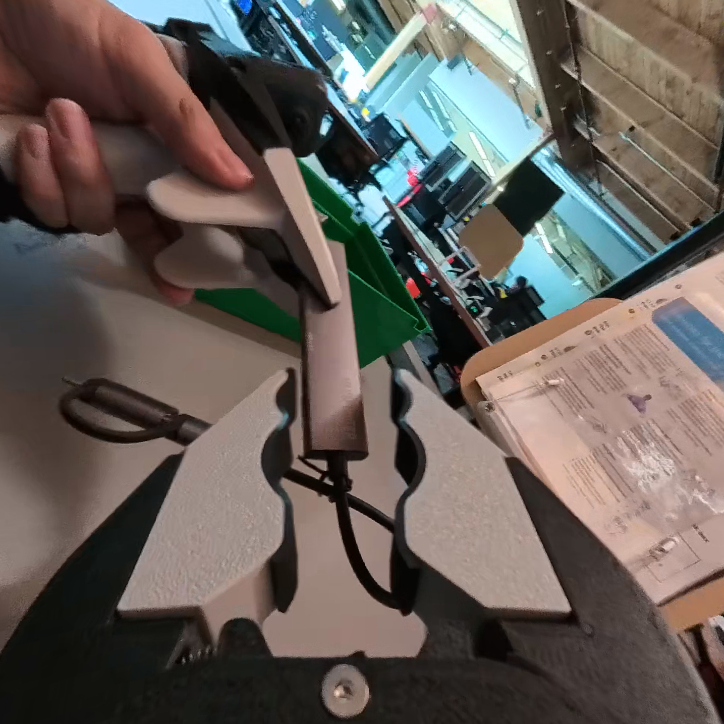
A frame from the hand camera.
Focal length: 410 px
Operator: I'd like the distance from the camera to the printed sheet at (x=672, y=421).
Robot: 452mm
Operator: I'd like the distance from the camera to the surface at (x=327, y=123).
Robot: 4670mm
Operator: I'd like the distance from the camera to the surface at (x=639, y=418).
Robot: 458mm
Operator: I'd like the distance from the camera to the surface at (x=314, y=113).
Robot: 263mm
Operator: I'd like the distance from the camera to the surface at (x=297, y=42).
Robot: 3954mm
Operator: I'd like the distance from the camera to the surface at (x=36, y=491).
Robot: 163mm
